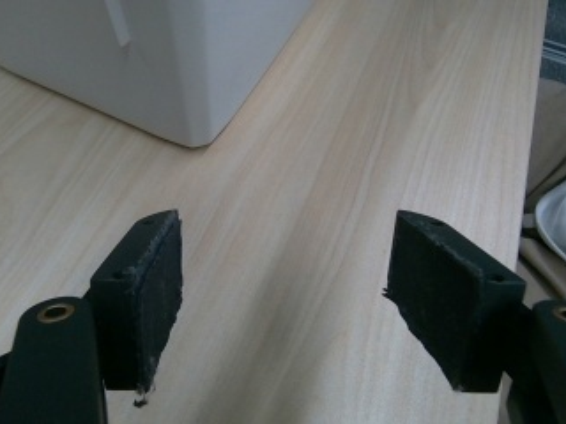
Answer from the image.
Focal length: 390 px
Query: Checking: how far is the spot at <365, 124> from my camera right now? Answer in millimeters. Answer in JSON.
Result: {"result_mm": 226}
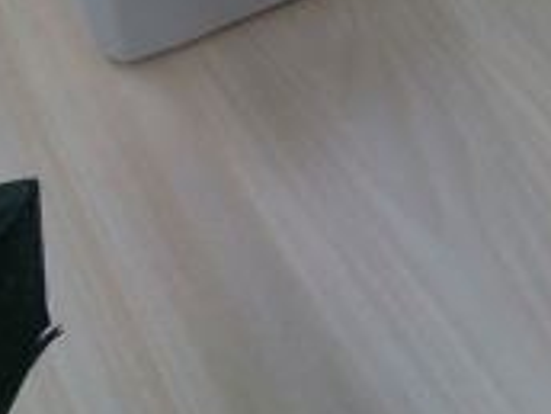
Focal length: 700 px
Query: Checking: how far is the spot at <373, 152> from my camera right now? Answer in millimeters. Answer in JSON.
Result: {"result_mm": 247}
